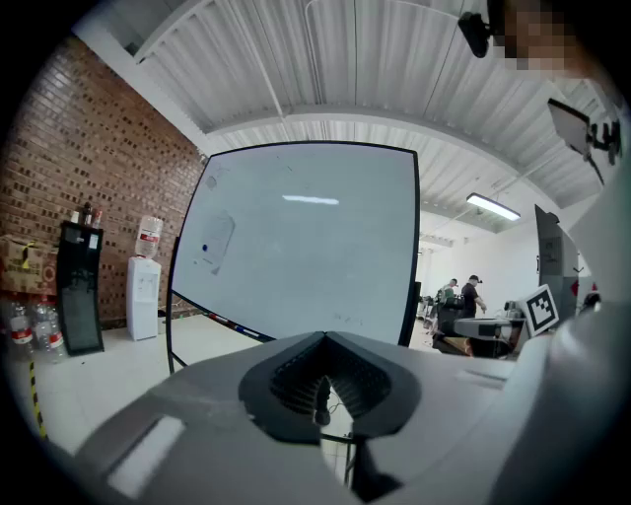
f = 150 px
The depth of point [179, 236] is 0.741 m.
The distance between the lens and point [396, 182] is 0.494 m.
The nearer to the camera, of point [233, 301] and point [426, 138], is point [233, 301].
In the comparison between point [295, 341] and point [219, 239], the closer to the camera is point [295, 341].
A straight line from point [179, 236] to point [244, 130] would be 1.746 m long.
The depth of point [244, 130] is 1.535 m.
